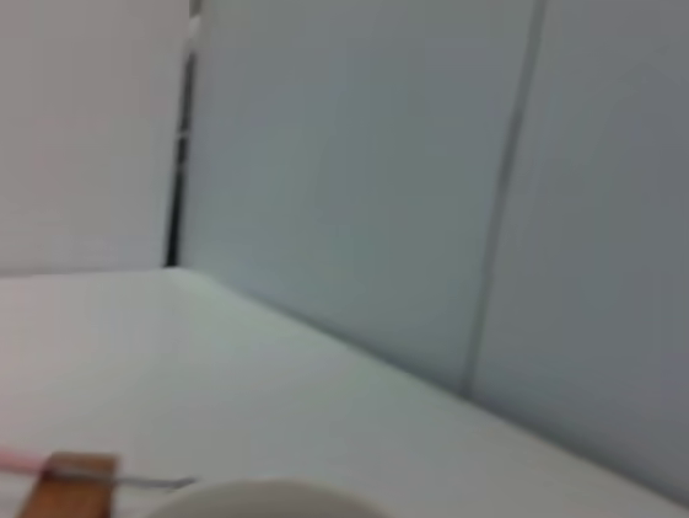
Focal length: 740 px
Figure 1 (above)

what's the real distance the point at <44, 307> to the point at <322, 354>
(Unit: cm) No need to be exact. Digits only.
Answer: 23
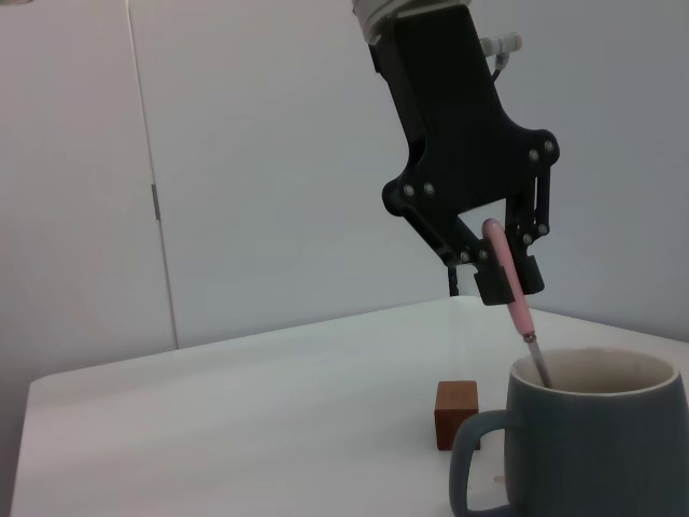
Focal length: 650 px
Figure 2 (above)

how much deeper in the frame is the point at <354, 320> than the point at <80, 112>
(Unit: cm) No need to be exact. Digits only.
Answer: 15
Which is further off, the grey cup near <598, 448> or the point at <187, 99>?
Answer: point at <187, 99>
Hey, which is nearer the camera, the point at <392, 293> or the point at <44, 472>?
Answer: point at <44, 472>
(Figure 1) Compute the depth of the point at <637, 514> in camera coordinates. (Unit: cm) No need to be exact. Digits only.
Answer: 42
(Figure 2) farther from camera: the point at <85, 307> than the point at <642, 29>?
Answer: yep
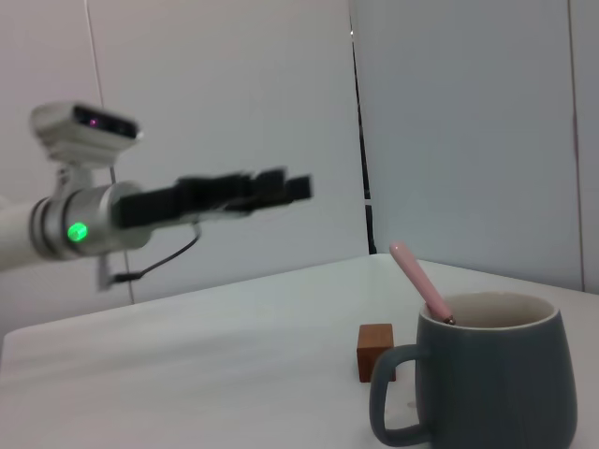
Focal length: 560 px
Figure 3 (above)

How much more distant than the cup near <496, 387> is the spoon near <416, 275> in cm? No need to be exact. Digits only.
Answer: 6
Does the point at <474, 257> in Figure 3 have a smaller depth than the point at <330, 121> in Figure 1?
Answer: nope
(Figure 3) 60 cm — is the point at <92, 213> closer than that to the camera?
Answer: yep
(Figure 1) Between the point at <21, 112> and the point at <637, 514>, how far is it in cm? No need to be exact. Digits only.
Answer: 58
